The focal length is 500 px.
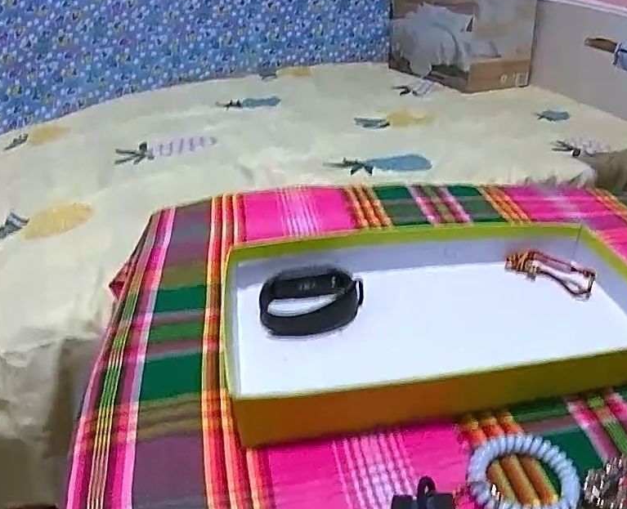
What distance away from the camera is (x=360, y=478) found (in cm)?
21.1

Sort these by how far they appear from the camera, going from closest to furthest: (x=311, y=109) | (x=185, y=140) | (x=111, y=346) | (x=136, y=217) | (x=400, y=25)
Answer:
(x=111, y=346), (x=136, y=217), (x=185, y=140), (x=311, y=109), (x=400, y=25)

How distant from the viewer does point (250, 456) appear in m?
0.225

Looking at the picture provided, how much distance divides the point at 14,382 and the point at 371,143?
71.2 centimetres

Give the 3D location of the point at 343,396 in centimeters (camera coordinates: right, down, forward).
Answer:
(1.3, 6.4, 22.0)

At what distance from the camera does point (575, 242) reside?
1.235 feet

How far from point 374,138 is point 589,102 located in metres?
0.896

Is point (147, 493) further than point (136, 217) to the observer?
No

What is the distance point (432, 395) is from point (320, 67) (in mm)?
1527

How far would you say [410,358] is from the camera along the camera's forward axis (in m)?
0.282

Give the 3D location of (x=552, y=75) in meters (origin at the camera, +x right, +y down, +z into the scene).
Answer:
(0.747, -0.644, 1.487)

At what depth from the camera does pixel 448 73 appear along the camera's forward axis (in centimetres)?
149.4

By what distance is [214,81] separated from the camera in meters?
1.417

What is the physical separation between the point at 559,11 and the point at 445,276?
1.476 m

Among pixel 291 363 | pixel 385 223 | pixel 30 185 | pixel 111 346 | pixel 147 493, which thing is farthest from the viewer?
pixel 30 185

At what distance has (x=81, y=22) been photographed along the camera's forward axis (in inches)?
45.86

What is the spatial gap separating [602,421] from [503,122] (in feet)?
3.395

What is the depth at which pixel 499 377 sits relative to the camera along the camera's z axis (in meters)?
0.228

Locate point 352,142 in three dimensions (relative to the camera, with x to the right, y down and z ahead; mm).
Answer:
(66, -212, 932)

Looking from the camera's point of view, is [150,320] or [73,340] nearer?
[150,320]

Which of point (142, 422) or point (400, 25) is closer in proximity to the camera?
point (142, 422)

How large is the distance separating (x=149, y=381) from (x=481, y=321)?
21.0 centimetres

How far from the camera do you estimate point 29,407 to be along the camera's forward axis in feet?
1.446
